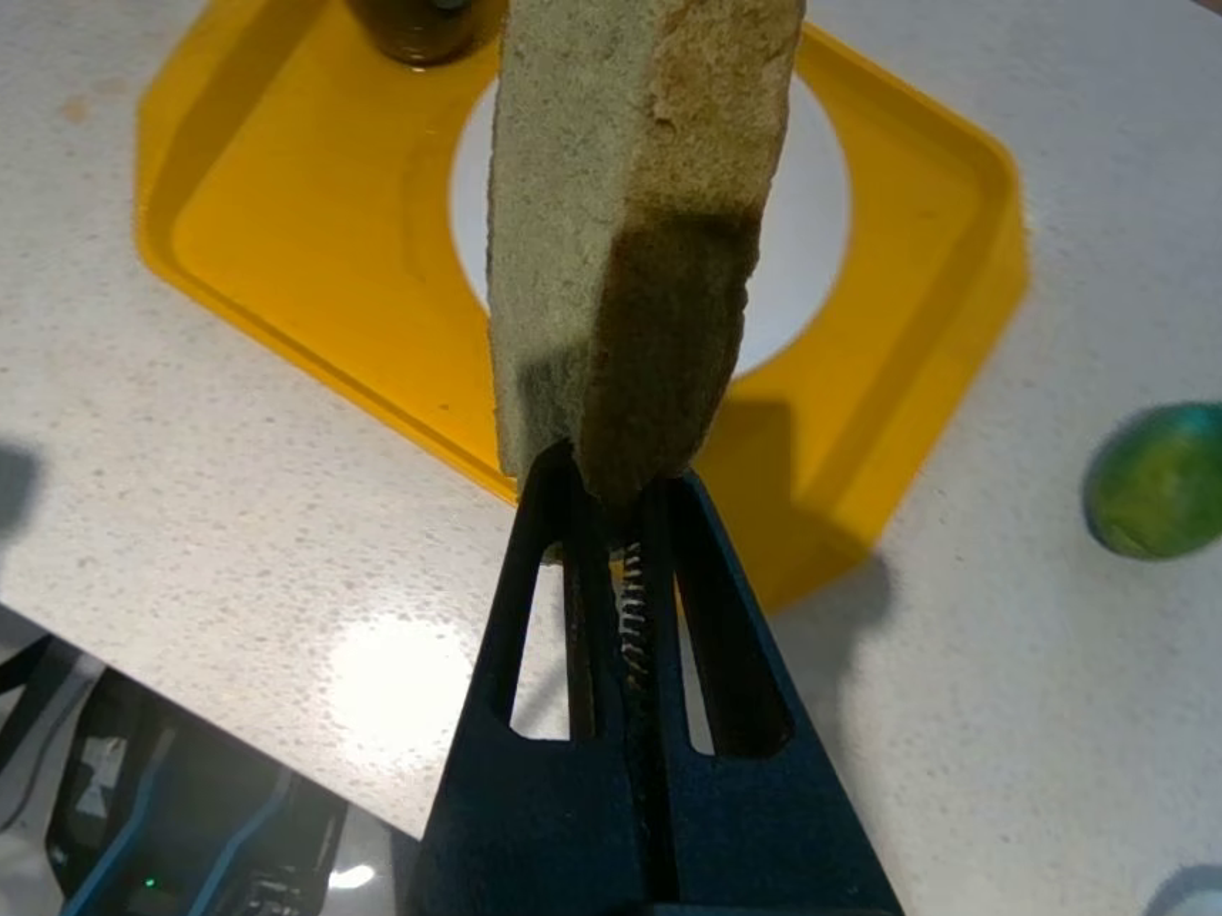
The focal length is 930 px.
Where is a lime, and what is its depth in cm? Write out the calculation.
Position in the image: (1177, 479)
Opposite edges: (1128, 422), (1217, 541)
Span in the image = √((1217 - 1128)² + (541 - 422)²) = 149 px
Physical span ≈ 6.8 cm
Distance = focal length · physical span / span in the image = 930 · 6.8 / 149 = 42.4 cm
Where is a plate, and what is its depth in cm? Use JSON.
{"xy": [811, 241], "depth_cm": 46.6}
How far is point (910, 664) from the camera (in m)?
0.473
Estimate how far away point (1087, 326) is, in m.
0.481
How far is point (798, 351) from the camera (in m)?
0.479
